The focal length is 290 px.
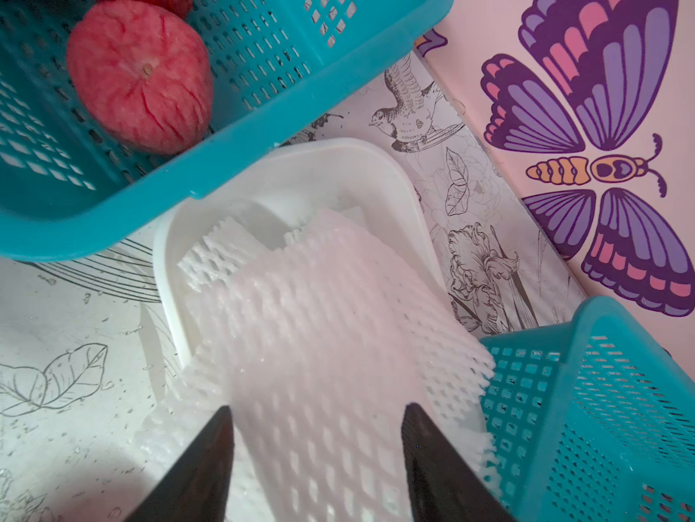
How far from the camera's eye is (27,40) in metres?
0.16

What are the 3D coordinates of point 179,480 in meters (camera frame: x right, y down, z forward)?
(-0.038, 0.046, 0.063)

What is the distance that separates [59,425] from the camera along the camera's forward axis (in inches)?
6.20

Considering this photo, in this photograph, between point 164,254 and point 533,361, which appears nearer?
point 164,254

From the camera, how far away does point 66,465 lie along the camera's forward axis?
15.8 cm

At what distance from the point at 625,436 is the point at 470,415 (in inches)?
11.43

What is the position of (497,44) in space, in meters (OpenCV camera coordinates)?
(0.139, -0.189, 0.287)

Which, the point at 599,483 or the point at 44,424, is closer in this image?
the point at 44,424

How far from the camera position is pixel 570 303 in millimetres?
377

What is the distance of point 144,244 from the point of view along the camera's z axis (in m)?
0.18

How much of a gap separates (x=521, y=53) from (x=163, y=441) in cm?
37.5

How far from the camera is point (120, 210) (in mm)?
95

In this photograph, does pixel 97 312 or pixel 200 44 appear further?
pixel 97 312

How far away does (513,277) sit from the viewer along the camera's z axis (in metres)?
0.34

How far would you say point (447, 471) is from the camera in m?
0.07

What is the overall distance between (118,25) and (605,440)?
546 mm

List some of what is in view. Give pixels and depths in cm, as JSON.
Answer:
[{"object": "white tub", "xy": [316, 148], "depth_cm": 17.3}]

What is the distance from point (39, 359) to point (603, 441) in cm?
52.9
